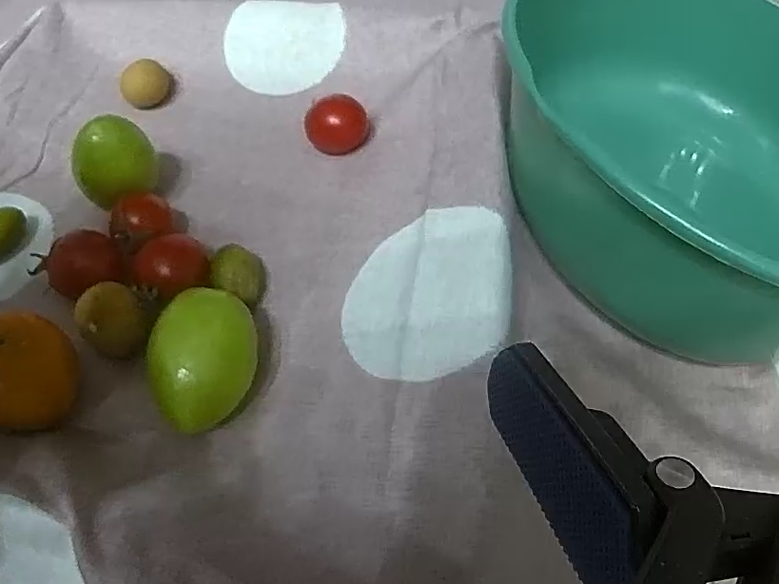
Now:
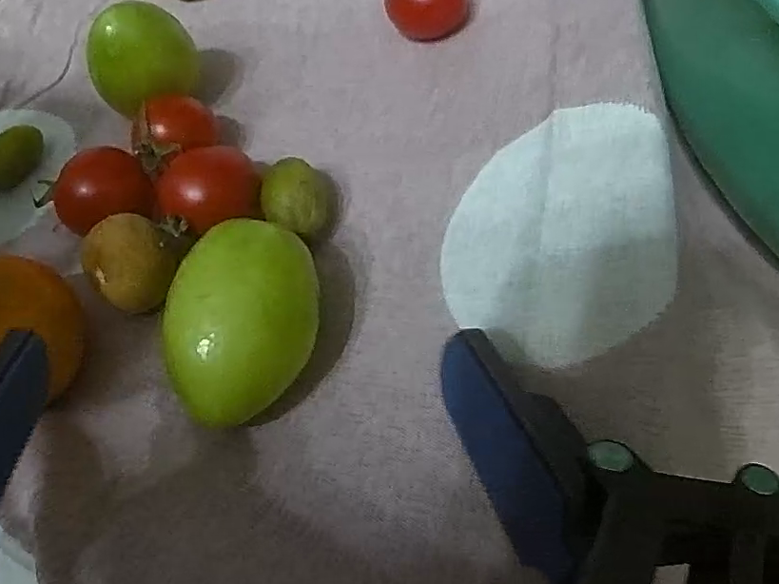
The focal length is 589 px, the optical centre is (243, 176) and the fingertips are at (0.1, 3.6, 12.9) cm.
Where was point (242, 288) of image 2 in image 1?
[204, 336]
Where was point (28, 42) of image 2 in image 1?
[6, 134]
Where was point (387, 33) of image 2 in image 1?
[306, 147]
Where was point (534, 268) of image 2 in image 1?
[407, 321]
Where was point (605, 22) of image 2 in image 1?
[474, 142]
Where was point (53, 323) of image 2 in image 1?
[60, 363]
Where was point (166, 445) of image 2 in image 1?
[150, 448]
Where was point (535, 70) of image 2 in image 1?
[417, 180]
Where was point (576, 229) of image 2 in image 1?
[438, 296]
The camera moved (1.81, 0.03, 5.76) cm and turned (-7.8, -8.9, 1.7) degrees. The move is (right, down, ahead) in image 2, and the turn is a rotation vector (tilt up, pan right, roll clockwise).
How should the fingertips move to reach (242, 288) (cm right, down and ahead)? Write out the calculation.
Match in image 1: (204, 336)
Lens distortion: small
Without the rotation = (204, 336) rotated by (7.8, 8.9, -1.7) degrees = (299, 252)
Parallax in x = 299 - 242 = 57 px
Pixels from centre = 299 - 243 = 56 px
Depth = (focal length * move right - pixels from centre * move ahead) / parallax = (589 * 1.81 - 56 * 5.76) / 57 = (1066.09 - 322.56) / 57 = 743.53 / 57 = 13.0 cm
Right of the camera = (x - centre x) * depth / focal length = (242 - 243) * 13.0 / 589 = 0.0 cm
Down from the camera = (y - centre y) * depth / focal length = (288 - 176) * 13.0 / 589 = 2.5 cm
Offset = (right, down, depth) - fingertips = (0.0, 2.5, 13.0) - (0.1, 3.6, 12.9) = (-0.1, -1.1, 0.1) cm
Would closing now pinch that exact spot? maybe
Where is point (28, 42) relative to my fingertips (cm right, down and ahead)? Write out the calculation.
Match in image 1: (6, 134)
Lens distortion: noticeable, but triangulation still works here
Without the rotation = (6, 134) rotated by (7.8, 8.9, -1.7) degrees = (101, 62)
Parallax in x = 101 - 28 = 73 px
Pixels from centre = 101 - 243 = -142 px
Depth = (focal length * move right - pixels from centre * move ahead) / parallax = (589 * 1.81 - (-142) * 5.76) / 73 = (1066.09 - (-817.92)) / 73 = 1884.01 / 73 = 25.8 cm
Right of the camera ~ -10.2 cm
Down from the camera ~ -6.3 cm
Offset = (right, down, depth) - fingertips = (-10.2, -6.3, 25.8) - (0.1, 3.6, 12.9) = (-10.3, -9.9, 12.9) cm
Would closing now pinch that exact spot? no
